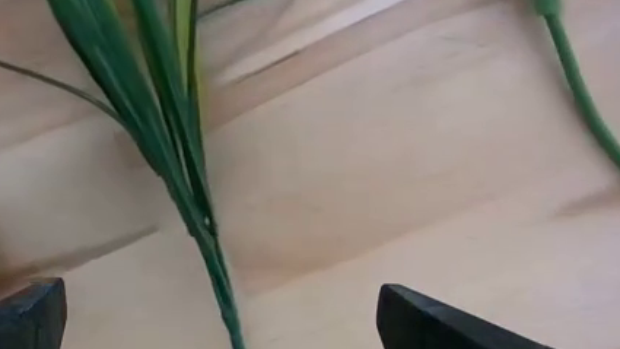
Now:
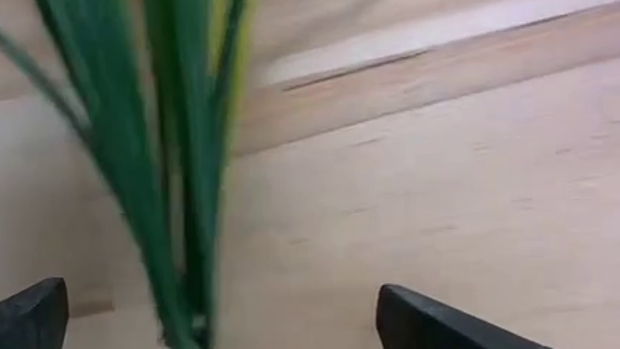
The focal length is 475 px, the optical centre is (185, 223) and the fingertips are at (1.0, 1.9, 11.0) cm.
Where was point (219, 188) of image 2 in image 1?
[205, 149]
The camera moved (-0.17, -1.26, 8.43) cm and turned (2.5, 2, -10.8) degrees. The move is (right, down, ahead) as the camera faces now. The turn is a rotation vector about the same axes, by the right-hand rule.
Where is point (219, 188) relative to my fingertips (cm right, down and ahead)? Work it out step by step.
In image 1: (205, 149)
Lens distortion: small, but the parallax is too slight for a reliable depth
Depth by eye ~ 11.1 cm
Right of the camera = (x - centre x) * depth / focal length = (219 - 185) * 11.1 / 475 = 0.8 cm
Down from the camera = (y - centre y) * depth / focal length = (188 - 223) * 11.1 / 475 = -0.8 cm
Offset = (right, down, depth) - fingertips = (0.8, -0.8, 11.1) - (1.0, 1.9, 11.0) = (-0.2, -2.7, 0.1) cm
Between the fingers? no
